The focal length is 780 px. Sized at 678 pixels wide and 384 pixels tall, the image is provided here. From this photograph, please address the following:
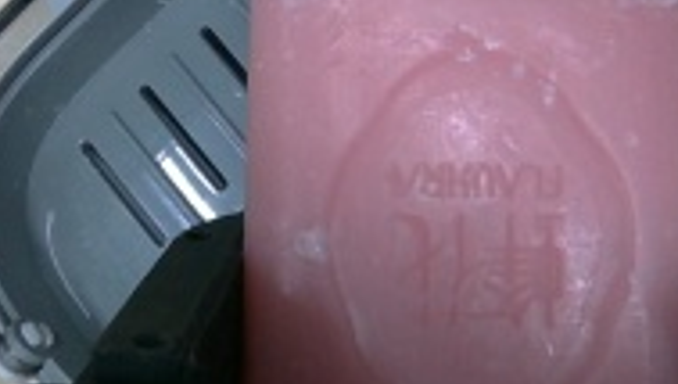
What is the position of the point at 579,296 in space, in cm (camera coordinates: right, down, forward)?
(2.6, 1.1, 8.1)

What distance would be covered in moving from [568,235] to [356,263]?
0.075 ft

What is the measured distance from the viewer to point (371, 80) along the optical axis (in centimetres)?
8.4

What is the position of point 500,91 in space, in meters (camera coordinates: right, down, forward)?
(0.017, -0.011, 0.082)

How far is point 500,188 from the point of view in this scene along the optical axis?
0.082 m

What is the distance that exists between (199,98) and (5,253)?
0.150 feet

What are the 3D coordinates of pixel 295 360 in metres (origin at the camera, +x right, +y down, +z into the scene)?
(-0.005, 0.018, 0.085)

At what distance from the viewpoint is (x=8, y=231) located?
15.1 centimetres

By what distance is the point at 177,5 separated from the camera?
0.151 metres

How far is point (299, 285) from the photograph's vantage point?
0.085 metres

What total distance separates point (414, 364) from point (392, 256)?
12 mm

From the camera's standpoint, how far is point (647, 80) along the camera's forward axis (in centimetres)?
8.2

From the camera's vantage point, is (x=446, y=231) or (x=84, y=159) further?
(x=84, y=159)

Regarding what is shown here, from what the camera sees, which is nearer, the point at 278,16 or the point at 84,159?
the point at 278,16

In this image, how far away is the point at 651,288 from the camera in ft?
0.268

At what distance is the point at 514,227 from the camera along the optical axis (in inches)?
3.21

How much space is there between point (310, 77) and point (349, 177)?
0.038 feet

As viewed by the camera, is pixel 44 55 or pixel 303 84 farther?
pixel 44 55

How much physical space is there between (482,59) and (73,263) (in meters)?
0.102

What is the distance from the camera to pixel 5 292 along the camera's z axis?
146mm

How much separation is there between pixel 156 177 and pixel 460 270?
8.7 centimetres
